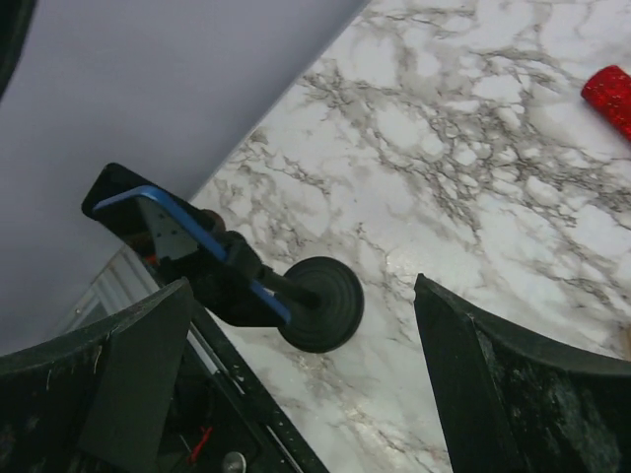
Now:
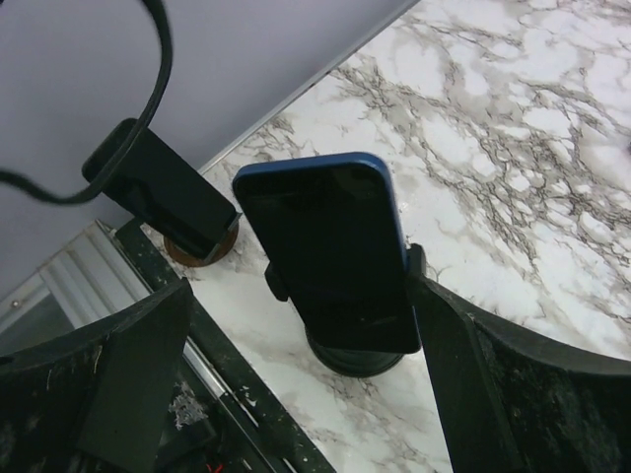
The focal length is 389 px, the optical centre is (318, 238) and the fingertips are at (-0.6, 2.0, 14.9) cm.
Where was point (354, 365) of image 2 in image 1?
[313, 342]
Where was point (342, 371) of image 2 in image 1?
[304, 348]
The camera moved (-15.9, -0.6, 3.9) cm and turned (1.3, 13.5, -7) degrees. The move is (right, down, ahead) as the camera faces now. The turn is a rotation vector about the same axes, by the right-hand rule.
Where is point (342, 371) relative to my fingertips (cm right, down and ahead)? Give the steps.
Same point in image 1: (304, 348)
Lens distortion: small
Without the rotation = (304, 348) rotated by (-1.3, -13.5, 7) degrees = (195, 354)
Shift in x = 195 - 342 = -147 px
Pixels from centre = 195 - 318 = -123 px
Depth = (focal length * move right - pixels from centre * move ahead) / shift = (389 * (-15.9) - (-123) * 3.9) / (-147) = (-6185.1 - (-479.7)) / (-147) = -5705.4 / (-147) = 38.8 cm
Right of the camera = (x - centre x) * depth / focal length = (342 - 318) * 38.8 / 389 = 2.4 cm
Down from the camera = (y - centre y) * depth / focal length = (371 - 238) * 38.8 / 389 = 13.3 cm
Offset = (right, down, depth) - fingertips = (2.4, 13.3, 38.8) - (-0.6, 2.0, 14.9) = (3.0, 11.3, 23.9) cm
Between the fingers? no
